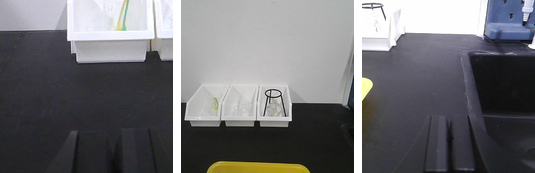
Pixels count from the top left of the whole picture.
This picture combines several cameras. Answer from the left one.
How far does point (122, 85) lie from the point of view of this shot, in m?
around 0.551 metres
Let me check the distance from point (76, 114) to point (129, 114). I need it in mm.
around 74 millimetres
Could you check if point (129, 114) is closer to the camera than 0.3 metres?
no
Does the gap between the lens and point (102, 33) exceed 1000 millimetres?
no
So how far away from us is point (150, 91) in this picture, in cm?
around 53.0 centimetres
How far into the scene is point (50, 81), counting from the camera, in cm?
around 57.9 centimetres
